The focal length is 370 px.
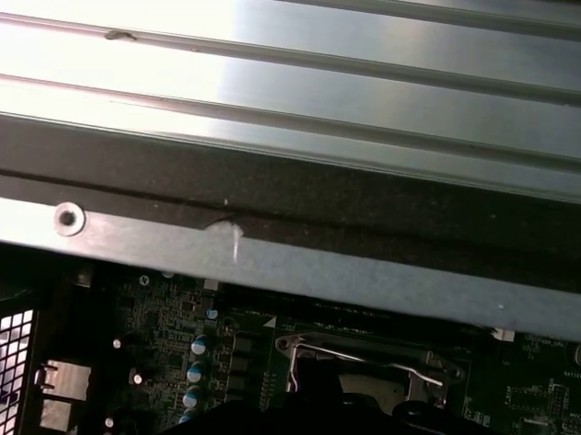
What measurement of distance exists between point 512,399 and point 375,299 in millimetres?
198

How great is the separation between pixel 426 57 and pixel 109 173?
0.715 ft

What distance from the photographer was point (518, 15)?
21.6cm

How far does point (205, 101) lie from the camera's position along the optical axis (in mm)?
232

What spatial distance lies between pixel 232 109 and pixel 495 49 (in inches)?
6.43

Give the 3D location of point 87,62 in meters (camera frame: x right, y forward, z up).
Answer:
(-0.132, 0.235, 0.101)

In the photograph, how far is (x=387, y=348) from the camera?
0.194 metres

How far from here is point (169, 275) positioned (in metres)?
0.201

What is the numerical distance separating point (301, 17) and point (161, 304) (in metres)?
0.189

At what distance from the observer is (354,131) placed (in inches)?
9.02

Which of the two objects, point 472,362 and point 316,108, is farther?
point 316,108

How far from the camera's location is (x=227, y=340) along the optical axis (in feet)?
0.655

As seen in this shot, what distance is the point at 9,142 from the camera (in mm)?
52

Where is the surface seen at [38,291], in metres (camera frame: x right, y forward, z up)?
(-0.117, 0.166, -0.034)

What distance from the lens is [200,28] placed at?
22.7 centimetres

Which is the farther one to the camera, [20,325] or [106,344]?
[106,344]

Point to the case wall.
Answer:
[291, 261]

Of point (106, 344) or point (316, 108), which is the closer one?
point (106, 344)
